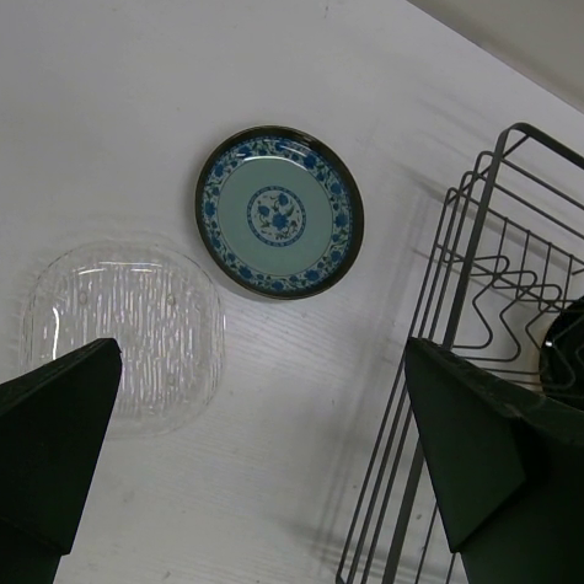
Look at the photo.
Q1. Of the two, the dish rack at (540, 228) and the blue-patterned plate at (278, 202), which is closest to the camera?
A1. blue-patterned plate

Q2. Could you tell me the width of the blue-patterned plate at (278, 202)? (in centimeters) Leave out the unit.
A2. 14.8

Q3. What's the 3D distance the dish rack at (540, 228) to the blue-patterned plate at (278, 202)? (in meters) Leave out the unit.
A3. 0.300

